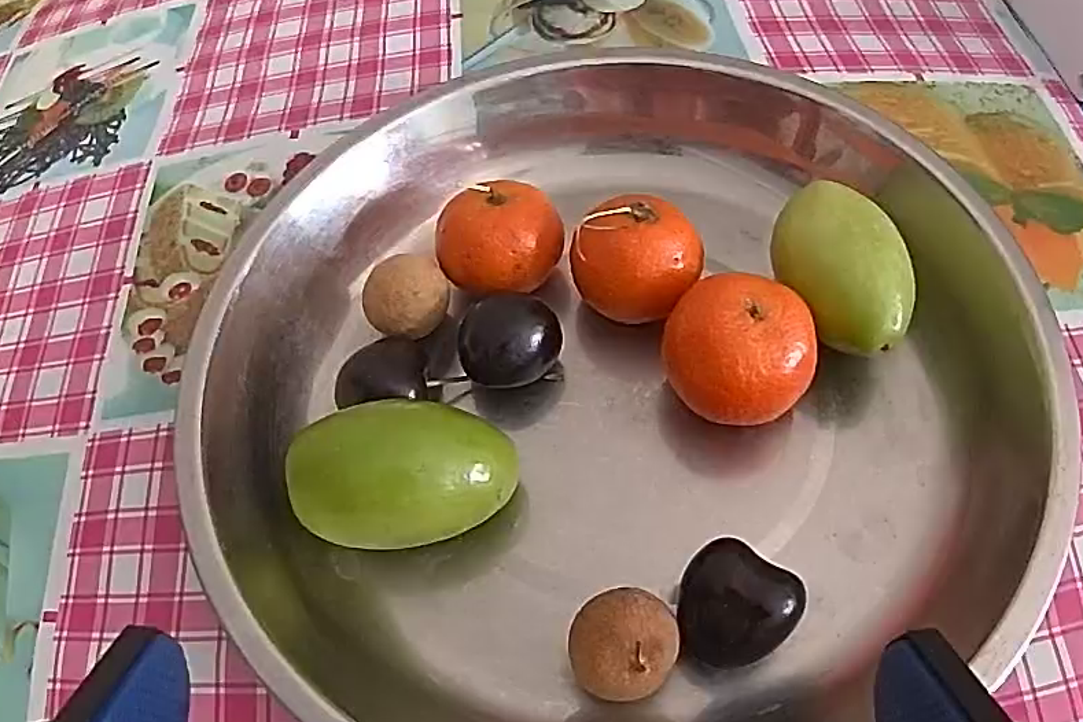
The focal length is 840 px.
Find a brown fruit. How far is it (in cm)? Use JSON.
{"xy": [625, 641], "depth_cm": 17.6}
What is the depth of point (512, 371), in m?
0.224
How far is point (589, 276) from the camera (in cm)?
22.5
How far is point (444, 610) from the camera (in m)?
0.205
